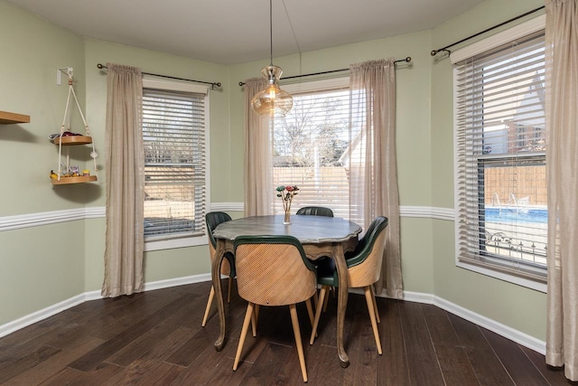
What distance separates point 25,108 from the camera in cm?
244

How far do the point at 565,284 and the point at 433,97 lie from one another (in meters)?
1.83

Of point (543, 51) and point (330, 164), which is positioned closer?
point (543, 51)

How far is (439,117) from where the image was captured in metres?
2.74

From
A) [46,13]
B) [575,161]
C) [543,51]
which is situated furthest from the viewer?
[46,13]

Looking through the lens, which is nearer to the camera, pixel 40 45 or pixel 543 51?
pixel 543 51

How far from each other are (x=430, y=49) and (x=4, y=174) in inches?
152

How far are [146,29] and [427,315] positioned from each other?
12.2ft

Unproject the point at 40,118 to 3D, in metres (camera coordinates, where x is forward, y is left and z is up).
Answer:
(2.56, 2.19, 0.65)

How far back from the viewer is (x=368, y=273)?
6.60 feet

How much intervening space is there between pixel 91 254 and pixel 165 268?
74 cm

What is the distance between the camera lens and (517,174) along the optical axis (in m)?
2.18

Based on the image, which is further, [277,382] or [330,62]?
[330,62]

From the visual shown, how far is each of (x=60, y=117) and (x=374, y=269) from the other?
10.1 ft

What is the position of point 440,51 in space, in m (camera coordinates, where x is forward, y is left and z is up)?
(2.60, -1.35, 1.26)

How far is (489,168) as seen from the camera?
2383 millimetres

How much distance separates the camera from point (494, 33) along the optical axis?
2270 mm

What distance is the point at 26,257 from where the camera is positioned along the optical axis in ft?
8.05

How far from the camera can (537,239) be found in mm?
2068

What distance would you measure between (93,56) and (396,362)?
151 inches

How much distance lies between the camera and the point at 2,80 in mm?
2281

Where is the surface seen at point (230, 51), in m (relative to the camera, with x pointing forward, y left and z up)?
(3.29, 0.66, 1.59)

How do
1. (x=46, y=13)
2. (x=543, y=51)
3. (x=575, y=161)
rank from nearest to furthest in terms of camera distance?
(x=575, y=161) → (x=543, y=51) → (x=46, y=13)
